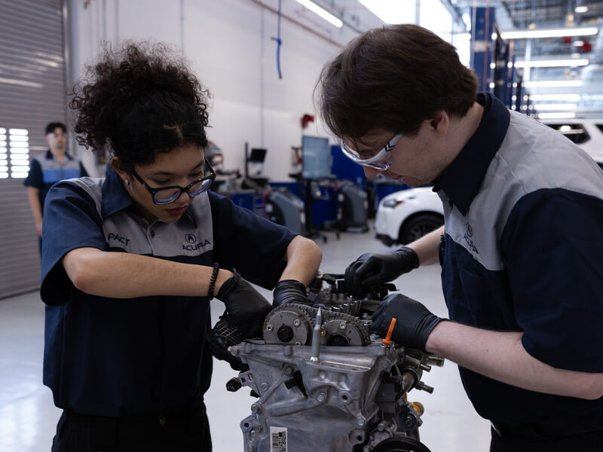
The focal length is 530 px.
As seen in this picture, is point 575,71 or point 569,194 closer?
point 569,194

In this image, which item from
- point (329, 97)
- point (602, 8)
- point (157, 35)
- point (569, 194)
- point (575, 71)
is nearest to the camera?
point (569, 194)

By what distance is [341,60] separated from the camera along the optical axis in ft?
3.49

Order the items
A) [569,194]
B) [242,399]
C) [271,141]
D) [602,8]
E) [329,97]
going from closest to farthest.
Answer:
[569,194] → [329,97] → [242,399] → [271,141] → [602,8]

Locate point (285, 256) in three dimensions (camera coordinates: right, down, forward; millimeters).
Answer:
(-47, 89, 1536)

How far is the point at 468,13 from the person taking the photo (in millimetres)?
13297

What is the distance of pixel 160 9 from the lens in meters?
7.00

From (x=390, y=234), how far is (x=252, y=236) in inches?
215

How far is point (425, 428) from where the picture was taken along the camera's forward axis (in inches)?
110

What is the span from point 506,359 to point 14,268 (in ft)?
18.0

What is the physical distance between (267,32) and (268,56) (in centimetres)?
42

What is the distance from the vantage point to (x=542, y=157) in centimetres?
97

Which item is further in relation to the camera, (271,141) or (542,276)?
(271,141)

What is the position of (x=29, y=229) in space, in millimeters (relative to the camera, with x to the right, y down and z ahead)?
(-2830, 35, 5484)

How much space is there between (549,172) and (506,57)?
1133 centimetres

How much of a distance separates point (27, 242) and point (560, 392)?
5.61 meters

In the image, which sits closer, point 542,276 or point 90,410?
point 542,276

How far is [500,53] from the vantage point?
10.7 m

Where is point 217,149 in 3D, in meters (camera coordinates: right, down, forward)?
(-1.15, -1.04, 7.21)

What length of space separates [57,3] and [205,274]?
5.61 m

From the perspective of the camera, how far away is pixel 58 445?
4.18ft

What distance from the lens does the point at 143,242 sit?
133 centimetres

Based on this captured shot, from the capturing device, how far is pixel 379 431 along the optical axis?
3.61 feet
